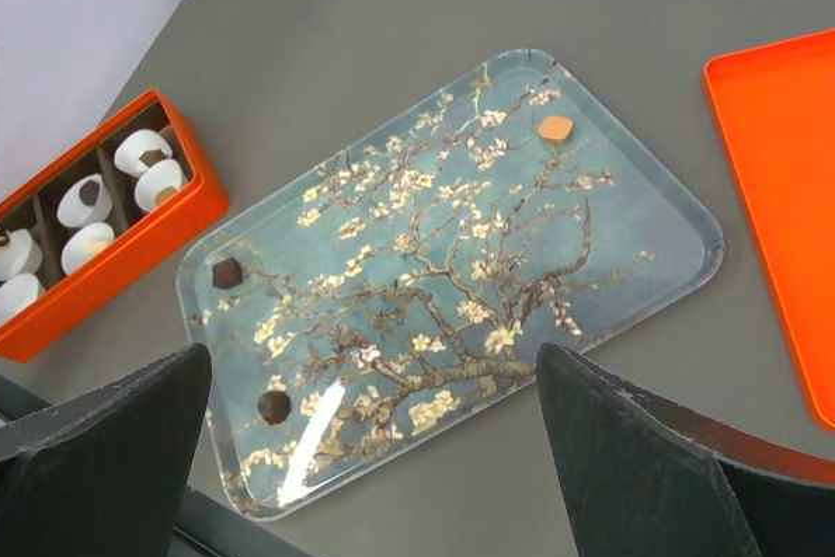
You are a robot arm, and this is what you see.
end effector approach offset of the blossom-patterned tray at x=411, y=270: 24.6 centimeters
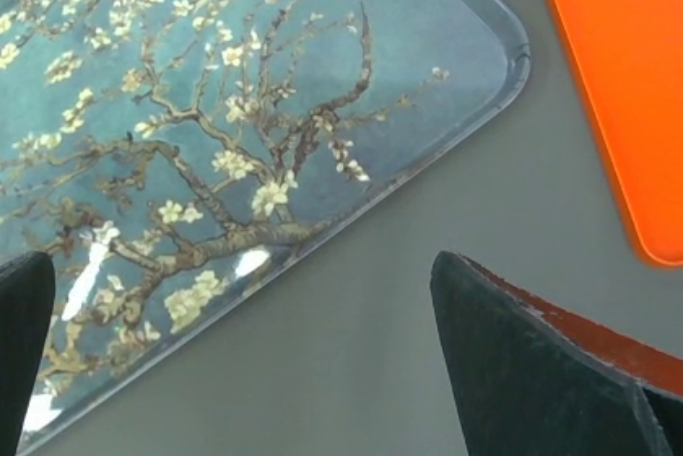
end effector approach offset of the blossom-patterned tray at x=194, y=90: 24.5 centimeters
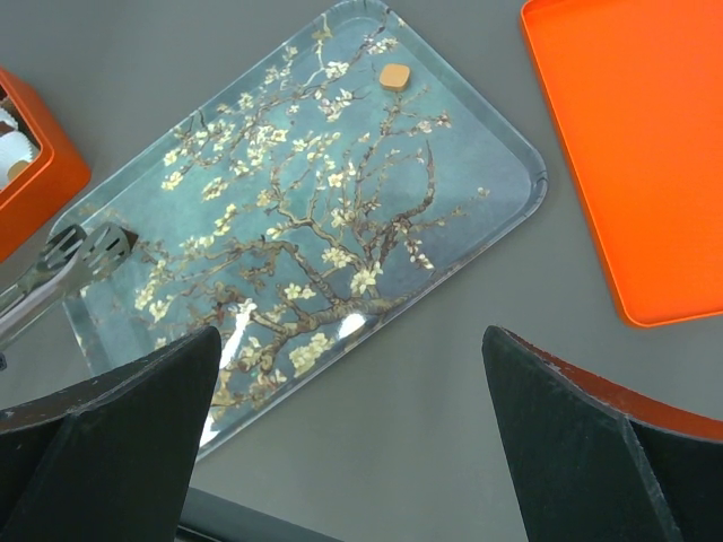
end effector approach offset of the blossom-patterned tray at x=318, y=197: 24.9 centimeters
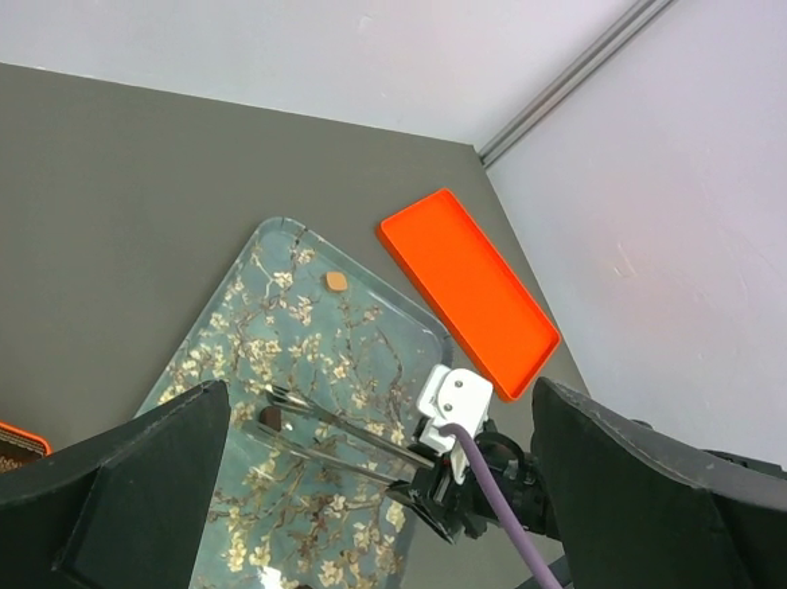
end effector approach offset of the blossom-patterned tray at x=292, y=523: 9.6 centimeters
